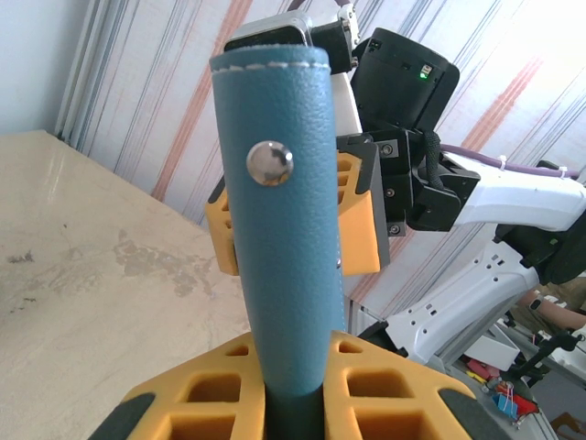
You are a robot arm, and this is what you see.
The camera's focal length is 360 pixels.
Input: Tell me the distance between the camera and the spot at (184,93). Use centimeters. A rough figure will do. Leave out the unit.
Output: 76
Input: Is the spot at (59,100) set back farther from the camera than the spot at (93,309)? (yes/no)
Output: Yes.
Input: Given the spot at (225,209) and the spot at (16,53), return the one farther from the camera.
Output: spot at (16,53)
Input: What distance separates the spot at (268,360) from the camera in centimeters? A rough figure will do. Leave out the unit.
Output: 6
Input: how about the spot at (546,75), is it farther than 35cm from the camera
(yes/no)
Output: Yes.
